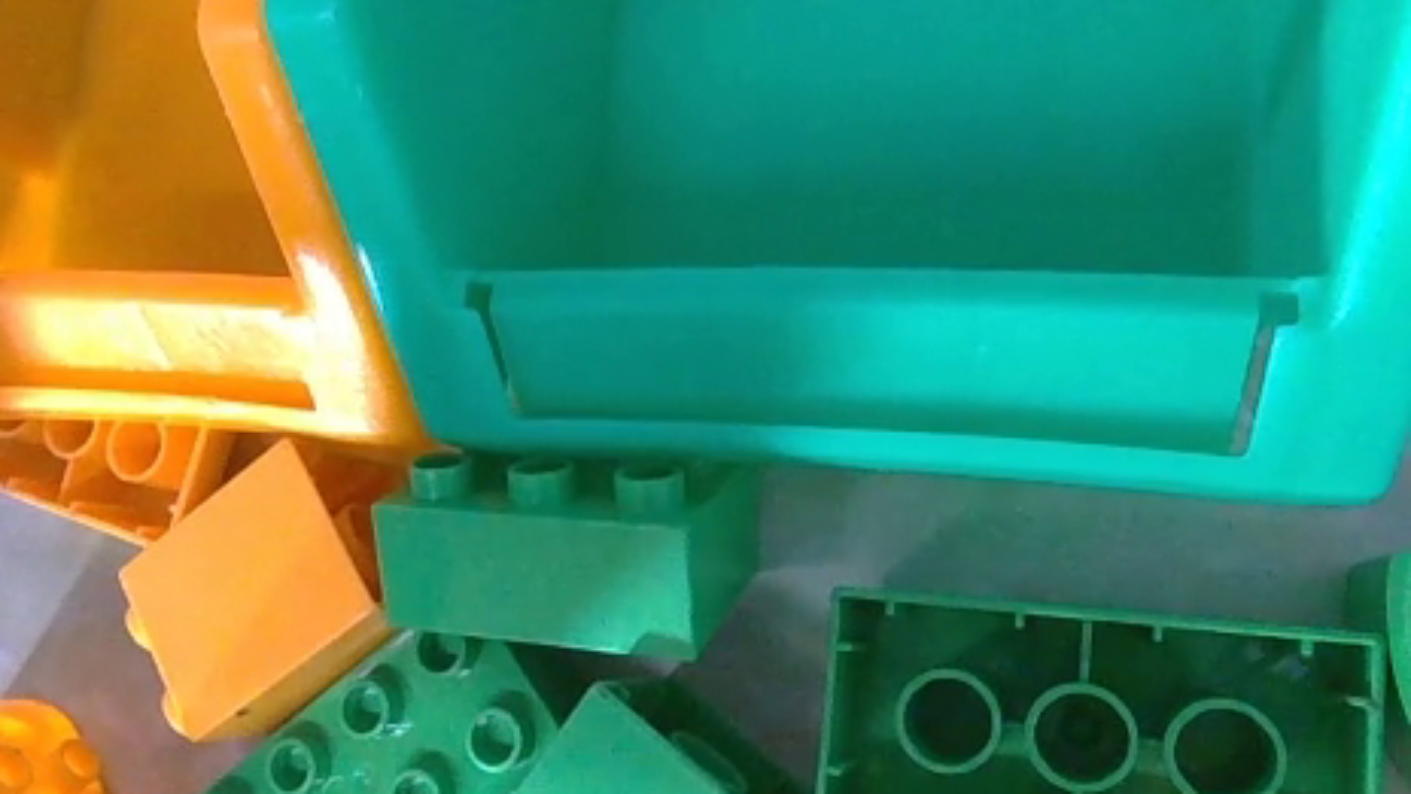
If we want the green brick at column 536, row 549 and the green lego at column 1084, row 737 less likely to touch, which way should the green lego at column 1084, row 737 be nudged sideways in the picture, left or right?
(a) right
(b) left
(a)
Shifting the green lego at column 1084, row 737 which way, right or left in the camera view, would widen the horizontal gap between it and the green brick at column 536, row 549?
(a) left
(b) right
(b)
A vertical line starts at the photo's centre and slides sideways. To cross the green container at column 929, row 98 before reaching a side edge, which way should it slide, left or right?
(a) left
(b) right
(b)
